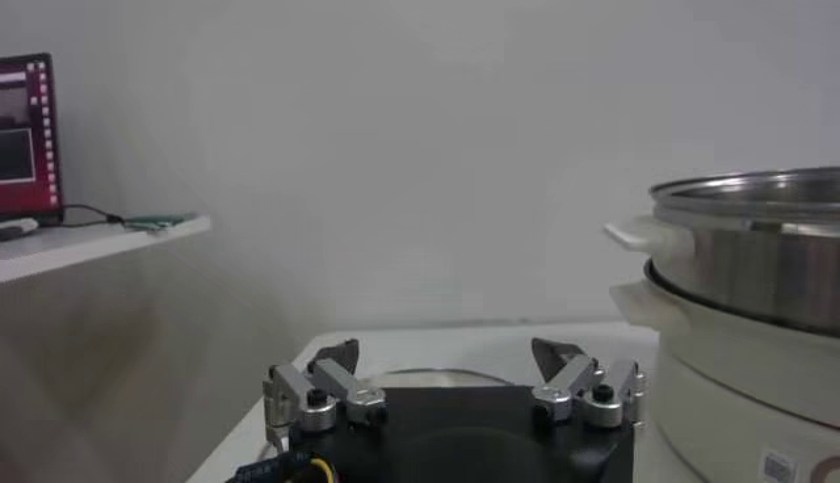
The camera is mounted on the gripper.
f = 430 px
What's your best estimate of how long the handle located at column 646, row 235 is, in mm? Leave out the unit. 71
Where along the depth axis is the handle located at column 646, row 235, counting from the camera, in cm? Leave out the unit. 32.1
